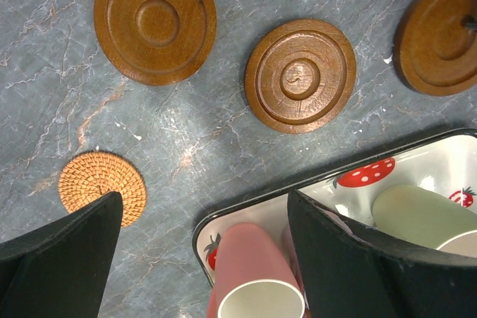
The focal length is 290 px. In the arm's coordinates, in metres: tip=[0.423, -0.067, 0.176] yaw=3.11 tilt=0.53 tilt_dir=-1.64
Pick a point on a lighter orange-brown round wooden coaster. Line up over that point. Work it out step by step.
Lighter orange-brown round wooden coaster: pixel (156, 33)
Spot straight below the gripper: (201, 124)
Offset right in the picture ~ -0.040 m
Offset up in the picture ~ 0.088 m
Picture right, in the arm's axes = (cos(yaw), sin(yaw)) = (cos(3.11), sin(3.11)) = (-1.000, 0.032)
Picture up, in the arm's axes = (-sin(yaw), cos(yaw)) = (-0.032, -1.000)
Move = offset right * picture right + offset up * picture up = -0.040 * (-1.000, 0.032) + 0.088 * (-0.032, -1.000) = (0.037, -0.089) m
Target = tip + move = (0.423, -0.067) + (0.037, -0.089) = (0.460, -0.156) m
Distance to move = sqrt(0.037**2 + (-0.089)**2) = 0.096 m
Already lined up (within 0.02 m)? 0.096 >= 0.02, so no
